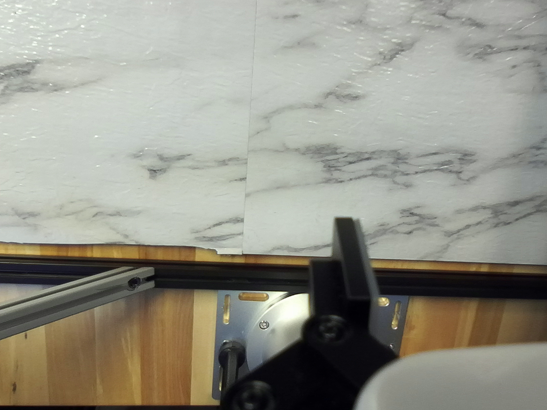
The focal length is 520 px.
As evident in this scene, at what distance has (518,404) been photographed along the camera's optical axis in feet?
0.217

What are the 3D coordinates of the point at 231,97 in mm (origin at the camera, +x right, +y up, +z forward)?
(-35, 90, 440)

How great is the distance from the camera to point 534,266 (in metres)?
0.512

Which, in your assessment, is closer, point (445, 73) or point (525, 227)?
point (445, 73)

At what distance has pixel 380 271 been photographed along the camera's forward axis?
498mm

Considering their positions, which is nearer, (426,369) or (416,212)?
(426,369)

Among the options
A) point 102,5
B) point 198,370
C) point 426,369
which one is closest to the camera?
point 426,369

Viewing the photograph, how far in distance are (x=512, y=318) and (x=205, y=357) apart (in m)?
0.318

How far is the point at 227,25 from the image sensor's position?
0.424 metres

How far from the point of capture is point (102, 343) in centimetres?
50.0

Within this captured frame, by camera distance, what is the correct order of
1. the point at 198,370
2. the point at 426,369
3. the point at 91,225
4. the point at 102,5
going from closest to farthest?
the point at 426,369
the point at 102,5
the point at 91,225
the point at 198,370

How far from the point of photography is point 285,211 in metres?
0.473

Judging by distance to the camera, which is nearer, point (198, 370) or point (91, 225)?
point (91, 225)

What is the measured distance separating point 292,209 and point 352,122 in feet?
0.309

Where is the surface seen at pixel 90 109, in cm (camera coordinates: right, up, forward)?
(-15.0, 7.8, 43.4)

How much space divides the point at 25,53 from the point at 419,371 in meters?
0.432

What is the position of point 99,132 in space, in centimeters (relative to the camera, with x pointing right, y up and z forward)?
(-14.5, 6.0, 44.0)

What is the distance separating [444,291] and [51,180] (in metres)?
0.377

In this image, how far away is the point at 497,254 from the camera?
504 millimetres

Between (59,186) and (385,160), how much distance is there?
286mm

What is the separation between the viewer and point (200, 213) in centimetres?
46.7

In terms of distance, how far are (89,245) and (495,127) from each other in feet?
1.251

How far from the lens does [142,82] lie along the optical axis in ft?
1.415
